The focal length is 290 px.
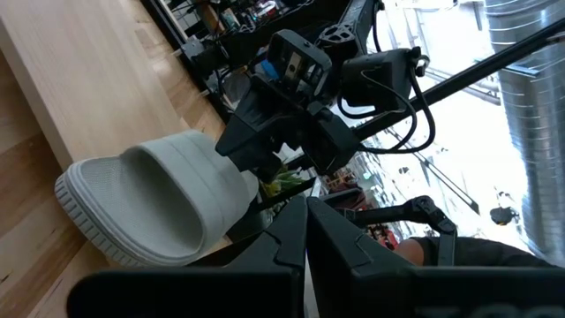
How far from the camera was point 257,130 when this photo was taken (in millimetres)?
267

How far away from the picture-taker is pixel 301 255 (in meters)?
0.063

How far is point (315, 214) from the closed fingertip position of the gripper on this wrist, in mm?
22

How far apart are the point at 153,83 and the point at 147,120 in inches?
3.12

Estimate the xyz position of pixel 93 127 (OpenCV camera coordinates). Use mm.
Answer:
(-162, -29, 241)

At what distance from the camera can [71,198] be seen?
161 millimetres

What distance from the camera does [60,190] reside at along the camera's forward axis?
0.538 ft

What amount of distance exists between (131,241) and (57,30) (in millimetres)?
208

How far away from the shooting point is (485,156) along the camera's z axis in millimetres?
3555

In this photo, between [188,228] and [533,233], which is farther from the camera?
[533,233]

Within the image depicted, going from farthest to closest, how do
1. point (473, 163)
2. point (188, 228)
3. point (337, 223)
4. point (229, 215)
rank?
point (473, 163) > point (229, 215) > point (188, 228) > point (337, 223)

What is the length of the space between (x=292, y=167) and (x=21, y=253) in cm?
64.2

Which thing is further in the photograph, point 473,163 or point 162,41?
point 473,163

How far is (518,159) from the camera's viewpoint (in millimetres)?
2808

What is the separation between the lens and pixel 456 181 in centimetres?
420.9

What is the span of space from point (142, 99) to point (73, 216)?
0.671 feet

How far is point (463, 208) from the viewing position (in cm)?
413.2

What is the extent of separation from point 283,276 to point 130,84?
349 mm

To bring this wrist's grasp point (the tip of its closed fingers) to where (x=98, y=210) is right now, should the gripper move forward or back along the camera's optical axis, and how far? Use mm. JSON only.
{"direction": "forward", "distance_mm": 63}

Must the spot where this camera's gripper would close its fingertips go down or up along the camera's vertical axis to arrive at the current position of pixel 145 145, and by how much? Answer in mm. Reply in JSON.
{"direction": "up", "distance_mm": 31}

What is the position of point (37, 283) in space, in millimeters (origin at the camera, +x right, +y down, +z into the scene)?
(-163, 81, 188)

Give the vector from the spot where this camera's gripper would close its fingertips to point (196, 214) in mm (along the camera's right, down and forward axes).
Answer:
(-79, 23, 115)

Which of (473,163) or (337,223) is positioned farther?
(473,163)

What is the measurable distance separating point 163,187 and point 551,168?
354.6cm

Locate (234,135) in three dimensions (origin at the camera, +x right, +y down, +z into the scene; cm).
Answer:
(-4.6, -2.4, 26.5)

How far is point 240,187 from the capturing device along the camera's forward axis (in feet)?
0.944

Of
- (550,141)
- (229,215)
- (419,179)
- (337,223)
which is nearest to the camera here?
(337,223)
